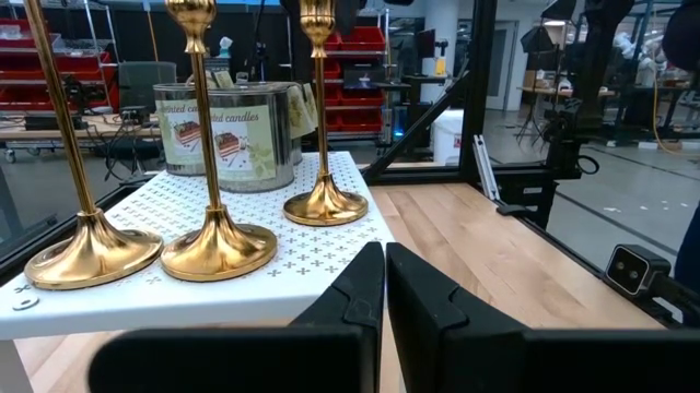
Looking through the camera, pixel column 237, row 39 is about 14 ft away.
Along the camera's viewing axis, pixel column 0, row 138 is 6 ft out.
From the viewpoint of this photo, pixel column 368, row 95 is 12 ft away.
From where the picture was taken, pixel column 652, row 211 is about 9 ft away.
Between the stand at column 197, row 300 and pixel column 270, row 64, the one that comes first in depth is the stand at column 197, row 300.
